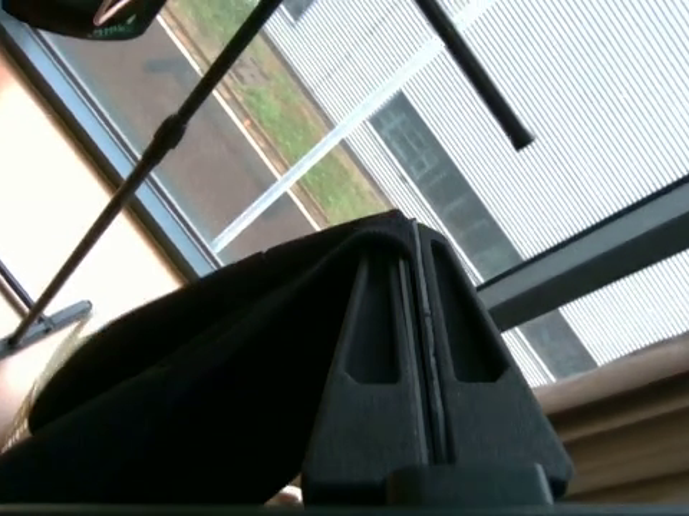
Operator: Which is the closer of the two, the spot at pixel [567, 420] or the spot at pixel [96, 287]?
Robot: The spot at pixel [567, 420]
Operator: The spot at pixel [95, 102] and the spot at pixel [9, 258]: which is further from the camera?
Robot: The spot at pixel [95, 102]
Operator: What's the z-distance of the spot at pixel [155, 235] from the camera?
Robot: 1.265 m
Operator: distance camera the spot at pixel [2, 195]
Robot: 1.074 m
